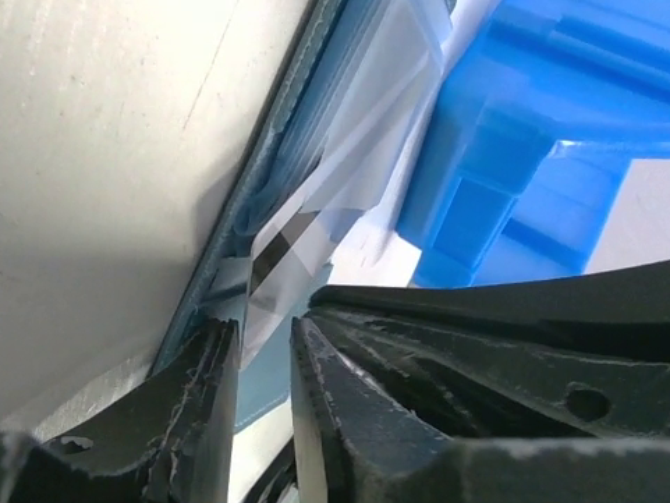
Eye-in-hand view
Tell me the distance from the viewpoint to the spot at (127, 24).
about 7.4 centimeters
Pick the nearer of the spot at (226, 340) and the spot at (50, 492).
the spot at (50, 492)
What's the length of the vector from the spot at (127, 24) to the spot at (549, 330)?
about 13.3 centimeters
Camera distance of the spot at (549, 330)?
about 16.6 centimeters
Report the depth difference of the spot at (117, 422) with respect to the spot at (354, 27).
about -5.6 centimeters
